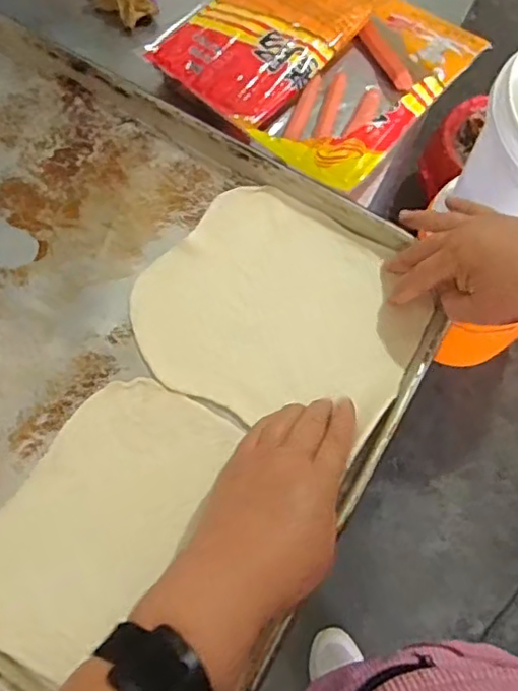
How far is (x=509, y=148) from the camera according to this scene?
786mm

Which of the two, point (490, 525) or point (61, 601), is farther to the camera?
point (490, 525)

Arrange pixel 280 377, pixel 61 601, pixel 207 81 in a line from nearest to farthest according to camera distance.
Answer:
pixel 61 601
pixel 280 377
pixel 207 81

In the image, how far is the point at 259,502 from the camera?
36.4cm

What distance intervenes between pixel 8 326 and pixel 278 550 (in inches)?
10.68

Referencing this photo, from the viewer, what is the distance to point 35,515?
0.438 metres

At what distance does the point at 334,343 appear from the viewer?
1.589ft

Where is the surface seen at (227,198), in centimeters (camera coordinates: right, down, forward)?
(-2.7, -12.5, 52.3)

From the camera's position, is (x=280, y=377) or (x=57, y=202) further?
(x=57, y=202)

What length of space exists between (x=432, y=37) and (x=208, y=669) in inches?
24.42

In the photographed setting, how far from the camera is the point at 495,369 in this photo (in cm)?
139.9

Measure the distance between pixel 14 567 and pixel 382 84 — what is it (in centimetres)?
58.5

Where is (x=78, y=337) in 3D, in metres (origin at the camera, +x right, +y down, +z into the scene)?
(-0.137, -0.007, 0.482)

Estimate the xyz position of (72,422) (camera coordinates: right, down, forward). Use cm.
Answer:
(-13.4, 5.4, 46.0)

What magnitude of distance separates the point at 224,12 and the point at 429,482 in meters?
1.030

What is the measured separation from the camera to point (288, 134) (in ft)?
2.106

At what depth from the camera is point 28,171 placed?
530mm

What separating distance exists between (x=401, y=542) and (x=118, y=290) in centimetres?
101.7

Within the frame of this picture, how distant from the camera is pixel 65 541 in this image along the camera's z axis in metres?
0.434

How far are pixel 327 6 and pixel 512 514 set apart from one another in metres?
1.060

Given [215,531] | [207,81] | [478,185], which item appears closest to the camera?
[215,531]

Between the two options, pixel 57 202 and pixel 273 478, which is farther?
pixel 57 202

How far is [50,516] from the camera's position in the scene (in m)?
0.439
